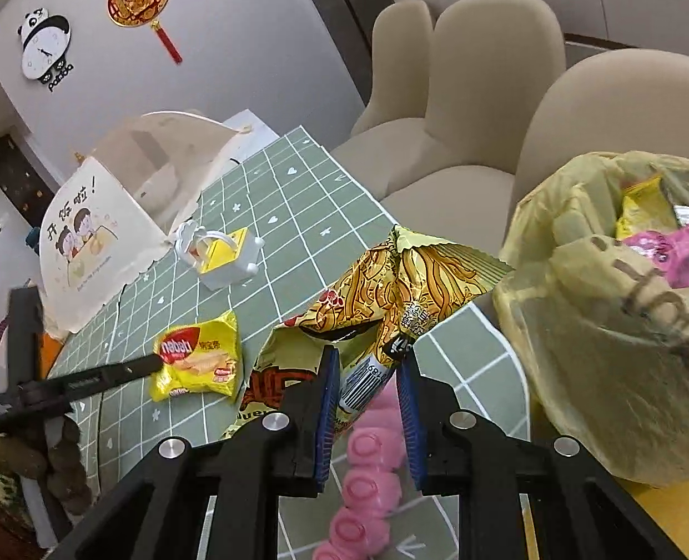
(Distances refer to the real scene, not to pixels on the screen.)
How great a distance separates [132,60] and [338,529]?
2132 millimetres

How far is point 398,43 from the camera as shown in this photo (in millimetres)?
946

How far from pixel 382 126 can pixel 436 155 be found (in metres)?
0.423

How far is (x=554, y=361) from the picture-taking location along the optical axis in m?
0.178

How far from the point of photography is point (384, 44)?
3.320ft

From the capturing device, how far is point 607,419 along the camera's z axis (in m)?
0.134

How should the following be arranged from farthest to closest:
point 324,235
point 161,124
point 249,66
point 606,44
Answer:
1. point 249,66
2. point 161,124
3. point 606,44
4. point 324,235

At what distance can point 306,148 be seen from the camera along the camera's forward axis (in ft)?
1.750

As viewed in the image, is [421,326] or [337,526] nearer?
[421,326]

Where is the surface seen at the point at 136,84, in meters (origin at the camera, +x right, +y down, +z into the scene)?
(-1.182, -1.067, 1.426)

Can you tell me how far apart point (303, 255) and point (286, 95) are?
1.839m

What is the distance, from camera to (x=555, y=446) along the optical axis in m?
0.061

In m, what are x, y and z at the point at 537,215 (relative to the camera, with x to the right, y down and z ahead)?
(0.138, -0.046, 0.216)

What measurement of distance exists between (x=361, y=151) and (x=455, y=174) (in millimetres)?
420

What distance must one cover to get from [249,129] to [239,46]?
1.233 m

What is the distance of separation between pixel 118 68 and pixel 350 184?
6.196 feet

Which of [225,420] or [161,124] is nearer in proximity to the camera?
[225,420]

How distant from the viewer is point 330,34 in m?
1.618

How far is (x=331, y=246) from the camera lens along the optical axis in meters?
0.334

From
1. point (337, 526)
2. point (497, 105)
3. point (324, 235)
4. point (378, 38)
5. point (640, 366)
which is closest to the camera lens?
point (640, 366)

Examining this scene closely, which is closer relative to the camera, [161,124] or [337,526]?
[337,526]

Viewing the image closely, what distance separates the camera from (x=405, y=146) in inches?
40.61

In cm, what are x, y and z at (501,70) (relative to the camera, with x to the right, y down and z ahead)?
(32.8, -44.9, 57.8)
